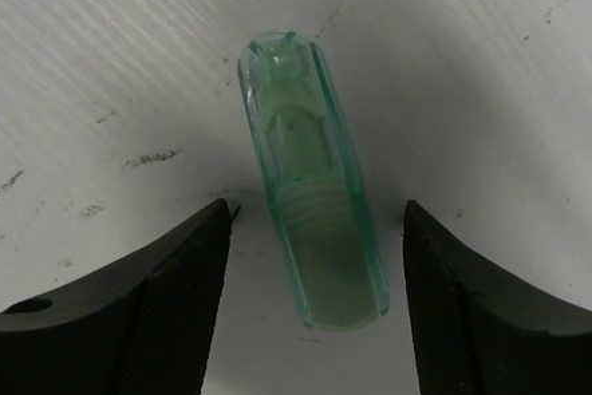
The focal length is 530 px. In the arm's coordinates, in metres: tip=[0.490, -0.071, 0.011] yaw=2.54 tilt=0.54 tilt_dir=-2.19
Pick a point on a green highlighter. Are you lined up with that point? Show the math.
Green highlighter: at (307, 161)
Spot straight below the gripper: (314, 211)
Offset right in the image ≈ -0.002 m
Offset up in the image ≈ 0.017 m
Image right, in the arm's axes = (cos(yaw), sin(yaw)) = (cos(2.54), sin(2.54)) = (-0.824, 0.566)
Image up, in the arm's axes = (-sin(yaw), cos(yaw)) = (-0.566, -0.824)
Move = offset right × image right + offset up × image up = -0.002 × (-0.824, 0.566) + 0.017 × (-0.566, -0.824) = (-0.008, -0.015) m
Goal = tip + move = (0.490, -0.071) + (-0.008, -0.015) = (0.482, -0.086) m
Distance to move = √((-0.008)² + (-0.015)²) = 0.017 m
Lined up (within 0.02 m)? 0.017 < 0.02, so yes
